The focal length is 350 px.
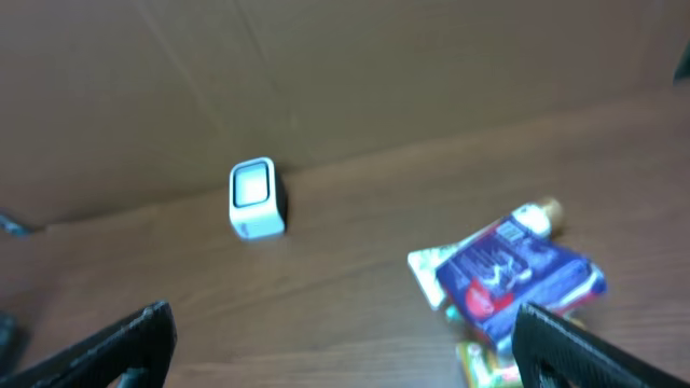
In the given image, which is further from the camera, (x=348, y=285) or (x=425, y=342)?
(x=348, y=285)

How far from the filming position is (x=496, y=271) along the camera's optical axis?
369mm

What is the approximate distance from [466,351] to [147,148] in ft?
2.25

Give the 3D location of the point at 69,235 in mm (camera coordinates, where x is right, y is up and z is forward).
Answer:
(-659, -104, 838)

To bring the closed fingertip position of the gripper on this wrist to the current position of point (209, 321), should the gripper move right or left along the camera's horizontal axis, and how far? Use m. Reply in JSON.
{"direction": "left", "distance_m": 0.211}

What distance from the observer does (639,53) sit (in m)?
0.57

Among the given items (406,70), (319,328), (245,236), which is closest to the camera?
(319,328)

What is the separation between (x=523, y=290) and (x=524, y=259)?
3.7cm

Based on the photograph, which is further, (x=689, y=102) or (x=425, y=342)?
(x=689, y=102)

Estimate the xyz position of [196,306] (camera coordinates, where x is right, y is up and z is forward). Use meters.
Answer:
(-0.243, -0.191, 0.583)

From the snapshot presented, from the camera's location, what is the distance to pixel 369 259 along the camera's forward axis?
547 mm

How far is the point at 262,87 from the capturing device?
0.62m

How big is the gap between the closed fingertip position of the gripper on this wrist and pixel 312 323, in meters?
0.44

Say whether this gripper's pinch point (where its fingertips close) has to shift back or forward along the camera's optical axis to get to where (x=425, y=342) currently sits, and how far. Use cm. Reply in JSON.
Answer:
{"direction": "forward", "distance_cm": 34.5}

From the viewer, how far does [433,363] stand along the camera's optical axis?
421 millimetres

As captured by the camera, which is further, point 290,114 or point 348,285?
point 290,114

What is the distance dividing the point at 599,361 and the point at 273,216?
0.57 metres

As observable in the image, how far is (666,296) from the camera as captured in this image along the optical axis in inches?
15.55

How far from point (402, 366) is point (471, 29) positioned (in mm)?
499

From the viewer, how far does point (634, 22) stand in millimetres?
532

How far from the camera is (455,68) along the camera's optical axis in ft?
1.93

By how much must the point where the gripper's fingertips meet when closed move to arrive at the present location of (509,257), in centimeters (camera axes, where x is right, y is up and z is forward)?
(17.9, -3.4, 27.7)

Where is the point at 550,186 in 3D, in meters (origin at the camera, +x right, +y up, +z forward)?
(0.323, 0.008, 0.538)

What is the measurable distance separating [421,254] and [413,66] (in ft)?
1.03

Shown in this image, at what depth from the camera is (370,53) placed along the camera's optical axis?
57.1cm

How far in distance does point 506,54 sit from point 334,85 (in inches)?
11.33

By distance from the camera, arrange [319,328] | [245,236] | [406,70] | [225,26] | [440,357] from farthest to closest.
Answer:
[245,236], [406,70], [225,26], [319,328], [440,357]
